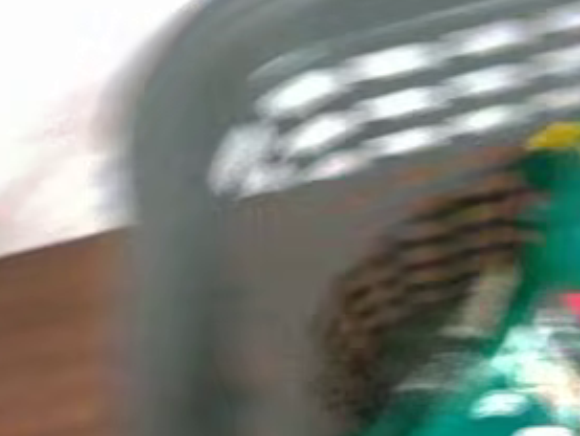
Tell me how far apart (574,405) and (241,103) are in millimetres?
175

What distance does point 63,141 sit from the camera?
45.2 centimetres

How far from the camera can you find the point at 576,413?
257 mm

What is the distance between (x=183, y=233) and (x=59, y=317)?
13.06 inches

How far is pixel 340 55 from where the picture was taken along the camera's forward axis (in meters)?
0.263

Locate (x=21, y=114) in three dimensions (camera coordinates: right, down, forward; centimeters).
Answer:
(-16.0, -6.2, 42.7)

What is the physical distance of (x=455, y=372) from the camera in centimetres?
25.2

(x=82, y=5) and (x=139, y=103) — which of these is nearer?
(x=139, y=103)

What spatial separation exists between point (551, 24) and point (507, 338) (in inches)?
4.94

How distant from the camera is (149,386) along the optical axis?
173mm

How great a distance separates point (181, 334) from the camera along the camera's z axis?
0.199 m

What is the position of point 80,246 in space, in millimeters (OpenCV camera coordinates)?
(-160, 23, 539)

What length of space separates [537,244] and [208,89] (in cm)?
15.2

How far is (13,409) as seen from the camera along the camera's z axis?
478 mm

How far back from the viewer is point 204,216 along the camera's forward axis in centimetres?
23.3

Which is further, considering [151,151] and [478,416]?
[478,416]

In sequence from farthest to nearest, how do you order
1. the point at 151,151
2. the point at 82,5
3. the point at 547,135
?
the point at 82,5
the point at 547,135
the point at 151,151

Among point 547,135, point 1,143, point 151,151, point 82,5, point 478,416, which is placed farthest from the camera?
point 1,143

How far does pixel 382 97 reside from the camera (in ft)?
0.943

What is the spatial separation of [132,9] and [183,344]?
0.780 feet

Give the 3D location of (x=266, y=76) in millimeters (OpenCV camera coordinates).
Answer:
(-8, -52, 259)

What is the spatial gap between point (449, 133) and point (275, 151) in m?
0.082
